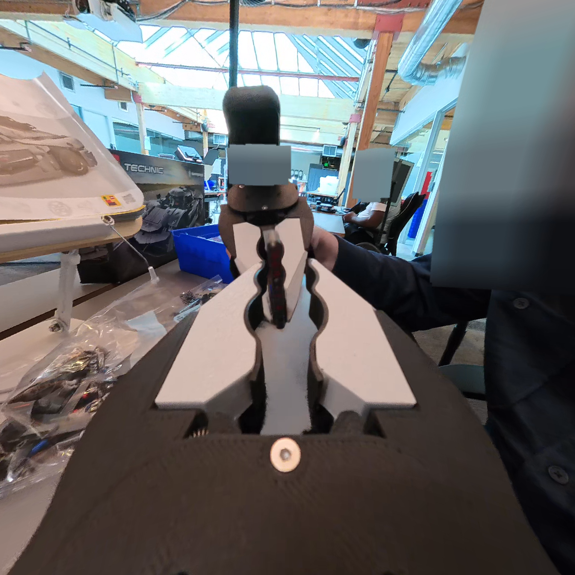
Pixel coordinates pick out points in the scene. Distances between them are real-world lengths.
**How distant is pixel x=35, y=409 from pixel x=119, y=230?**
20.7 cm

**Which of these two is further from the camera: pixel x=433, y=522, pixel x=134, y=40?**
pixel x=134, y=40

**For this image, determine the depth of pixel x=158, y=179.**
57.8 cm

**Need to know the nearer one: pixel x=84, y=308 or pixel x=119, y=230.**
pixel x=119, y=230

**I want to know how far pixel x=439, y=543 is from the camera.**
3.9 cm

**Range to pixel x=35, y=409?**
21.6 cm

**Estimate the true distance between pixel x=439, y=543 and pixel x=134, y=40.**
546.0 cm

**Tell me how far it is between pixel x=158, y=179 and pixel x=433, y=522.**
69.9 cm

